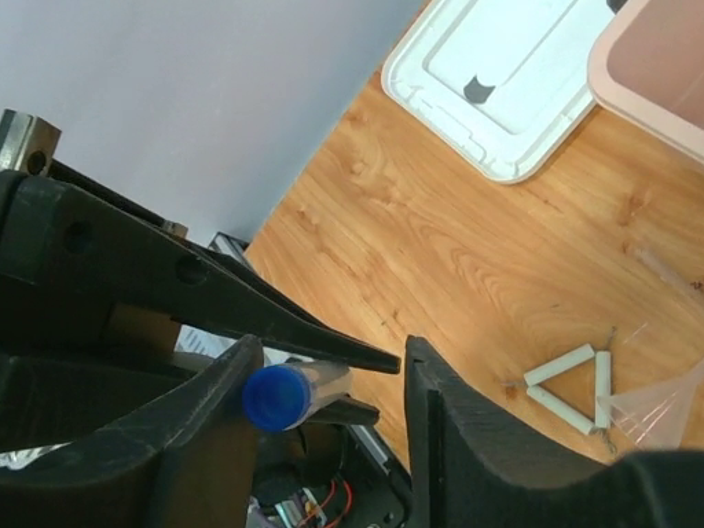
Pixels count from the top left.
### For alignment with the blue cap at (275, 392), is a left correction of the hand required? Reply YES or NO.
YES

